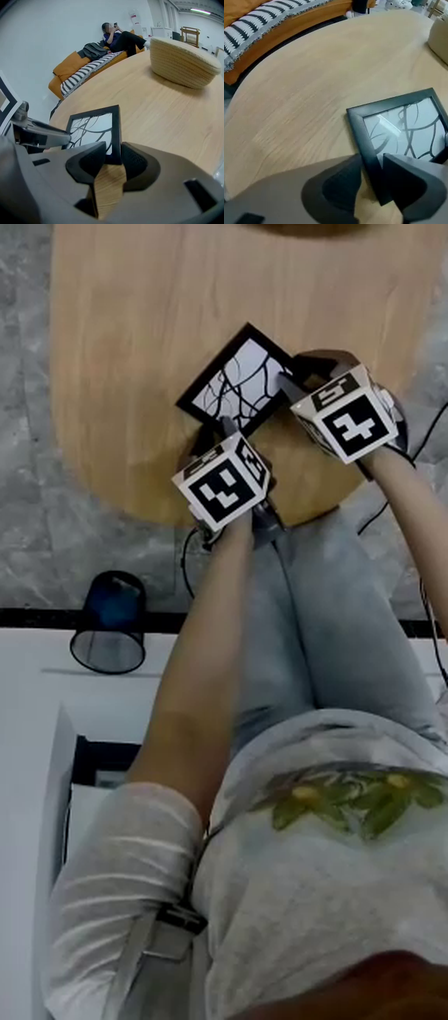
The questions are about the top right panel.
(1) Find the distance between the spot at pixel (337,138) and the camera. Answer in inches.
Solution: 4.6 in
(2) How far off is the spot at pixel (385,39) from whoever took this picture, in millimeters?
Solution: 180 mm
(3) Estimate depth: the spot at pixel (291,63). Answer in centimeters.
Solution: 15.9 cm
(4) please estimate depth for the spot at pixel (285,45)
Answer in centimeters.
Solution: 17.7 cm
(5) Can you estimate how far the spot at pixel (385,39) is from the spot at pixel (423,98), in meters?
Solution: 0.161 m
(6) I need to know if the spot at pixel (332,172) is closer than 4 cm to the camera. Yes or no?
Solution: No
